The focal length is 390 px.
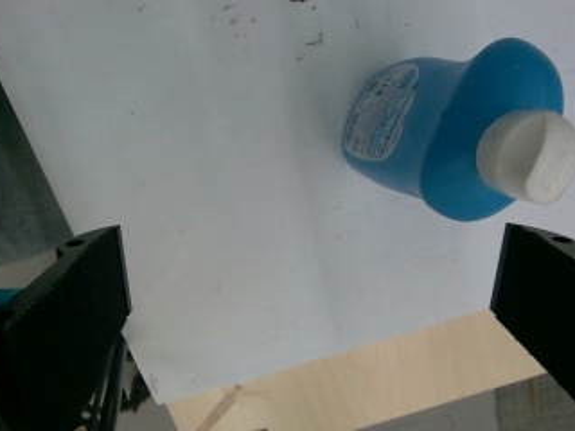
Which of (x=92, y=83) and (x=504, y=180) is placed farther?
(x=92, y=83)

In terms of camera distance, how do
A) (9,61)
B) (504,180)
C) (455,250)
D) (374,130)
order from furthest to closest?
(455,250) → (9,61) → (374,130) → (504,180)

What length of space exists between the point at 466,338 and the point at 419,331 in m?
0.05

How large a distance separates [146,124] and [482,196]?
24.6 centimetres

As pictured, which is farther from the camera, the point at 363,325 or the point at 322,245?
the point at 363,325

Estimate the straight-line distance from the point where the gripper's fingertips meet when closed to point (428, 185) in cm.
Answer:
9.7

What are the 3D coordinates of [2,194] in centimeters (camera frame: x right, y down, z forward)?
(-28.3, -2.1, 37.0)

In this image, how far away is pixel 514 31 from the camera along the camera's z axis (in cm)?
31.8

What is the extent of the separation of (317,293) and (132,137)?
0.21 metres

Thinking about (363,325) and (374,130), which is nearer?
(374,130)

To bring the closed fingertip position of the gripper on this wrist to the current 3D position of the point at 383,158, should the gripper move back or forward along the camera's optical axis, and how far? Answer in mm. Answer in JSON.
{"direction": "forward", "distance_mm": 120}

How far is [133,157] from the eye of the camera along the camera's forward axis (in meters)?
0.31

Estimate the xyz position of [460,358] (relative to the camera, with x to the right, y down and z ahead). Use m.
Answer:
(0.179, 0.148, 0.412)

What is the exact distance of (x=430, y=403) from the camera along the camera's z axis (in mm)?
425

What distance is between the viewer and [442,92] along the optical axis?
18.9 centimetres

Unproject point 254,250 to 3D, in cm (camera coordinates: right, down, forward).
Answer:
(-3.0, 3.1, 34.5)

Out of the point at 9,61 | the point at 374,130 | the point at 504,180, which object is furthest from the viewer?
the point at 9,61

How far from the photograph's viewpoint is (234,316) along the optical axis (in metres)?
0.36

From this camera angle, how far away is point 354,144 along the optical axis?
0.29m

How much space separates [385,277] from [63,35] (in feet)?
1.09

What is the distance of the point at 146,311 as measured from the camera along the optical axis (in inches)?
13.73

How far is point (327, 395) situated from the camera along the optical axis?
409mm

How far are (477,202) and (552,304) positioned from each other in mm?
106

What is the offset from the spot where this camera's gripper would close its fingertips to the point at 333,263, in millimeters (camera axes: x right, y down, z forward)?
(38, 35, 243)

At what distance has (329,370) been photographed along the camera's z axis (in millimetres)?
401

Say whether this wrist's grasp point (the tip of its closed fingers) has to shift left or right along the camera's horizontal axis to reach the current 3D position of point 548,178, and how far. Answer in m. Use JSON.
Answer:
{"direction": "right", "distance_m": 0.093}

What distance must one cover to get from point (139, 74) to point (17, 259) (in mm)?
245
